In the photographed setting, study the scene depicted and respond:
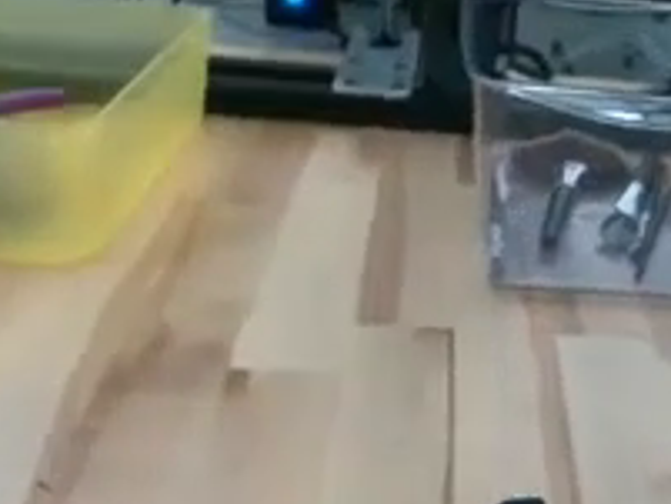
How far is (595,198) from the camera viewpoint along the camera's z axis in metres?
0.477

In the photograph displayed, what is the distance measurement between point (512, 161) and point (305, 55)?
0.376 metres

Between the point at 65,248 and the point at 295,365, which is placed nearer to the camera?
the point at 295,365

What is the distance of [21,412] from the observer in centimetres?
41.2

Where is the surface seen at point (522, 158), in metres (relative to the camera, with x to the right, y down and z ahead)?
(0.082, -0.041, 0.472)

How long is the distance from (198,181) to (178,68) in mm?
67

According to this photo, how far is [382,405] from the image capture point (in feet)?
1.359

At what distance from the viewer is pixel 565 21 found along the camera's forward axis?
657 mm

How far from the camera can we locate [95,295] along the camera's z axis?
1.640 ft

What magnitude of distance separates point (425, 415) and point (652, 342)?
4.75 inches

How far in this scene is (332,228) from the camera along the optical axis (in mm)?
575

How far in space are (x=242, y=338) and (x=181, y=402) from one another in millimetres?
52

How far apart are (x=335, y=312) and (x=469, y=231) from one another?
11.8cm

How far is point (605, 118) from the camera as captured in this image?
44.9 cm

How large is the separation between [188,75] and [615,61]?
25.0 cm

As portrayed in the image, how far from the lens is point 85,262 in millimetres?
528

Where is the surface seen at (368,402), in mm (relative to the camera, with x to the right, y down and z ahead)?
(13, 57, 417)

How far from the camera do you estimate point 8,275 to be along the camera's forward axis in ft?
1.691

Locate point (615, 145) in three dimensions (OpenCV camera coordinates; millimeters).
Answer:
(121, -47, 461)
